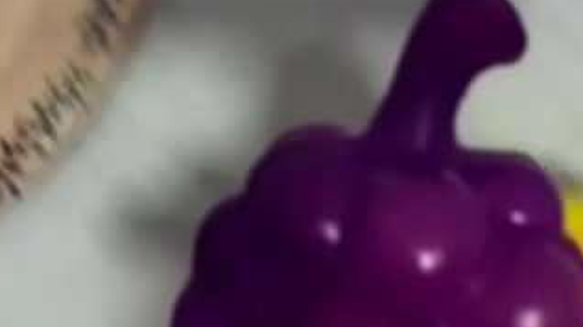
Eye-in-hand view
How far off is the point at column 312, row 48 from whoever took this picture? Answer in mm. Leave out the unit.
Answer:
327
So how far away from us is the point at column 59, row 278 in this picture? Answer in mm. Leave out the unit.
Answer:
325
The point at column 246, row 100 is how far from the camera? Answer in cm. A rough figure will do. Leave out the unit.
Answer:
33
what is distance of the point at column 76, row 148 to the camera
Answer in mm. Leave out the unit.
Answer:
325
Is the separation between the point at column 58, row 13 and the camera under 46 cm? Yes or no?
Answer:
yes
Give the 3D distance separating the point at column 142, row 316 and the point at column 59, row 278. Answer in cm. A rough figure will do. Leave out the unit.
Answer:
4
